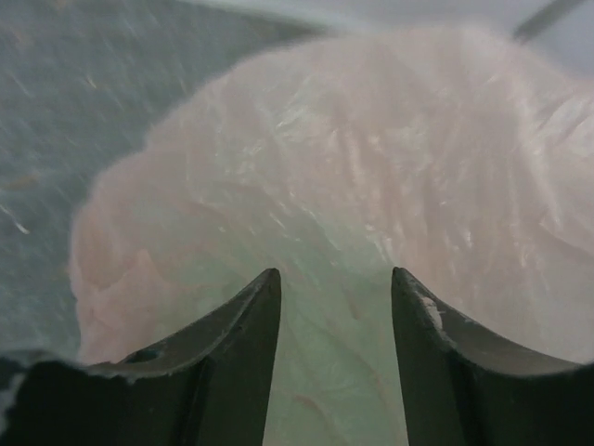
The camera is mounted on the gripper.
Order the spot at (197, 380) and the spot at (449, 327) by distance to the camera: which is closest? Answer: The spot at (197, 380)
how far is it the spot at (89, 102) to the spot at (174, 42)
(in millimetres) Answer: Roughly 148 mm
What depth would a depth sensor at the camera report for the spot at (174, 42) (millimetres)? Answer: Roughly 560 mm
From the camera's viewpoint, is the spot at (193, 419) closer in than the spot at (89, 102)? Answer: Yes
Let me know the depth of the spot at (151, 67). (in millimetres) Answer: Roughly 534 mm
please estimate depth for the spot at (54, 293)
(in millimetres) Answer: Roughly 418 mm
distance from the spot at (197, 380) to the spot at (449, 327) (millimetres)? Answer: Roughly 54 mm
